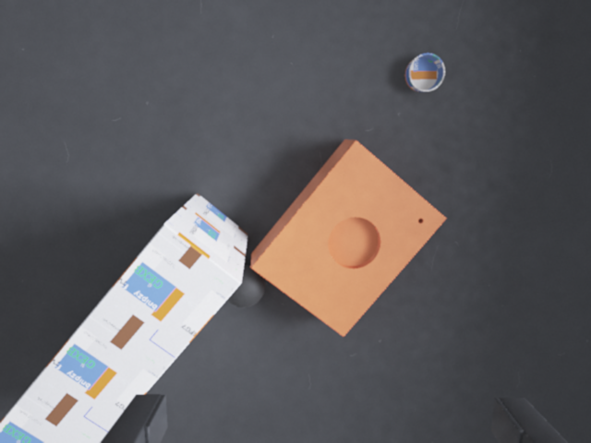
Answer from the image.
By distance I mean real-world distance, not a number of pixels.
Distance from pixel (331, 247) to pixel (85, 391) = 21.6 centimetres
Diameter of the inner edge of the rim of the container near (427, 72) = 3.0 centimetres
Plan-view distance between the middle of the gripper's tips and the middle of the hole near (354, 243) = 5.9 centimetres
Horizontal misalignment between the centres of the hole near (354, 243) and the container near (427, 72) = 16.1 centimetres
